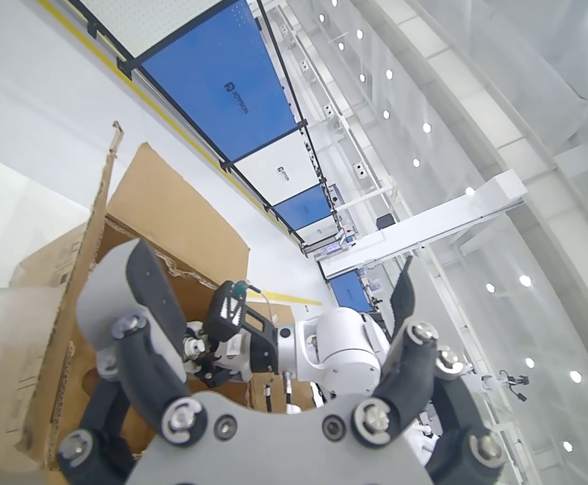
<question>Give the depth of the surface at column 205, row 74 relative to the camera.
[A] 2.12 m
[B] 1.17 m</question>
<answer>A</answer>
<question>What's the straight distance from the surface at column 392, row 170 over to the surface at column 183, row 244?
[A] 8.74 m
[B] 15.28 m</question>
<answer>A</answer>
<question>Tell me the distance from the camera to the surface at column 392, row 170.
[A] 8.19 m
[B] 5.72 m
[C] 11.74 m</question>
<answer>A</answer>
